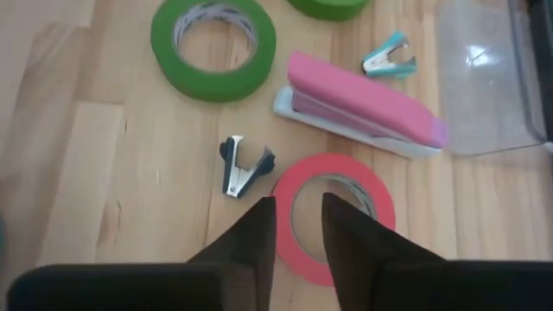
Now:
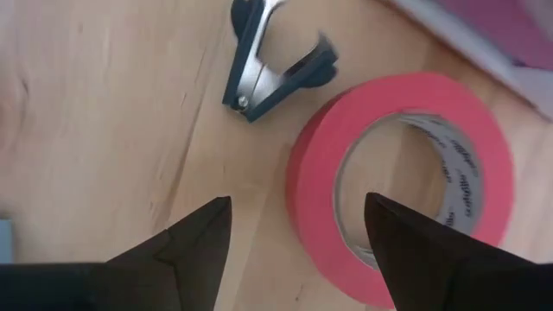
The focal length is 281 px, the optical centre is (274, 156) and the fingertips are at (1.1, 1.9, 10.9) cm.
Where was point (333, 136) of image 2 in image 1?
[282, 196]
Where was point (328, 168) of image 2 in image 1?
[284, 213]
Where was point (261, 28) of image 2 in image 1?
[235, 151]
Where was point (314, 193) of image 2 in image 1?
[279, 228]
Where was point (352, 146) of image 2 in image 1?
[293, 199]
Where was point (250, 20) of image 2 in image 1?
[229, 150]
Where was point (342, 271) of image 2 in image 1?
[306, 269]
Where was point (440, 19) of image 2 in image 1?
[326, 124]
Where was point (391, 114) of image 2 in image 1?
[310, 178]
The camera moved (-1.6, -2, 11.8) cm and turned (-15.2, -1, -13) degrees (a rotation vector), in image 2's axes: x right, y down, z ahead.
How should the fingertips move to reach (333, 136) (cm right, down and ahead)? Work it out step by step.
Same point in image 1: (282, 196)
Lens distortion: small
With the camera's turn undone = (282, 196) rotated by (15.2, 1, 13) degrees = (286, 123)
Shift in x = 286 - 333 = -47 px
Pixels from centre = 286 - 274 = 12 px
Depth = (focal length · move right - pixels from centre · move ahead) / shift = (281 · (-1.6) - 12 · 11.8) / (-47) = (-449.6 - 141.6) / (-47) = -591.2 / (-47) = 12.6 cm
Right of the camera = (x - centre x) · depth / focal length = (333 - 274) · 12.6 / 281 = 2.6 cm
Down from the camera = (y - centre y) · depth / focal length = (136 - 156) · 12.6 / 281 = -0.9 cm
From the fingertips = (right, down, depth) - fingertips = (2.6, -0.9, 12.6) - (1.1, 1.9, 10.9) = (1.5, -2.8, 1.7) cm
Between the fingers? no
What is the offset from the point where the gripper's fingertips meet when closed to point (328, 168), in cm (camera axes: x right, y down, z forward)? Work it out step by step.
Same point in image 1: (284, 213)
Lens distortion: small
With the camera's turn undone = (284, 213) rotated by (15.2, 1, 13) degrees = (284, 140)
Shift in x = 284 - 328 = -44 px
Pixels from centre = 284 - 274 = 10 px
Depth = (focal length · move right - pixels from centre · move ahead) / shift = (281 · (-1.6) - 10 · 11.8) / (-44) = (-449.6 - 118) / (-44) = -567.6 / (-44) = 12.9 cm
Right of the camera = (x - centre x) · depth / focal length = (328 - 274) · 12.9 / 281 = 2.5 cm
Down from the camera = (y - centre y) · depth / focal length = (168 - 156) · 12.9 / 281 = 0.6 cm
From the fingertips = (right, down, depth) - fingertips = (2.5, 0.6, 12.9) - (1.1, 1.9, 10.9) = (1.4, -1.3, 2.0) cm
Between the fingers? no
